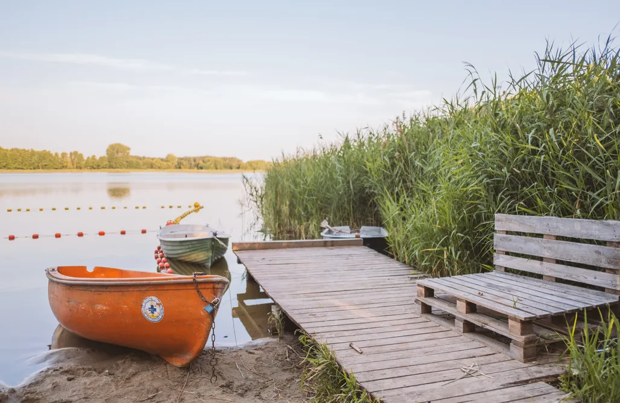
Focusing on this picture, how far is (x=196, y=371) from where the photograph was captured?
13.4ft

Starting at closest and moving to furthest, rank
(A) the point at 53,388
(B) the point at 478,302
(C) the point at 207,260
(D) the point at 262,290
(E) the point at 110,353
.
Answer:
(B) the point at 478,302 < (A) the point at 53,388 < (E) the point at 110,353 < (D) the point at 262,290 < (C) the point at 207,260

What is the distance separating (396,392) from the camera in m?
2.63

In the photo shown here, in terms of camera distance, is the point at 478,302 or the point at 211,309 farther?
the point at 211,309

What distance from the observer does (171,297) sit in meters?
3.95

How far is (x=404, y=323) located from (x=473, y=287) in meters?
0.65

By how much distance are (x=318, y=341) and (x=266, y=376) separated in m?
0.71

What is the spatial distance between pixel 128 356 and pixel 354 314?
2.24 meters

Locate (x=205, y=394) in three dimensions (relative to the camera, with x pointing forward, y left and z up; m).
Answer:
(3.62, 0.82, -1.52)

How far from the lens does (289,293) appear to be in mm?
4984

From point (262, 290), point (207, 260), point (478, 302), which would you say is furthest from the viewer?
point (207, 260)

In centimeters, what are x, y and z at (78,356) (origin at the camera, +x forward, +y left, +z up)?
(473, 239, -160)

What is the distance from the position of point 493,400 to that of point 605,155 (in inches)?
86.8

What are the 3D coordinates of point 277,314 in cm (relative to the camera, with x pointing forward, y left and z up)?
(494, 35, -122)

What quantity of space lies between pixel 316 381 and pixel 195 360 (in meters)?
1.42

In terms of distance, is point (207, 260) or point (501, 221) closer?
point (501, 221)

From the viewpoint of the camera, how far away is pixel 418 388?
2.69m

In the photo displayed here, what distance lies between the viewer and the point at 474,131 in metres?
5.06

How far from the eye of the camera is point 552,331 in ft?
10.7

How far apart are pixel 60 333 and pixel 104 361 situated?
1.67 m

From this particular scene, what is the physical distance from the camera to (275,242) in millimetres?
7746

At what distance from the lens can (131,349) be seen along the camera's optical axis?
15.4 feet
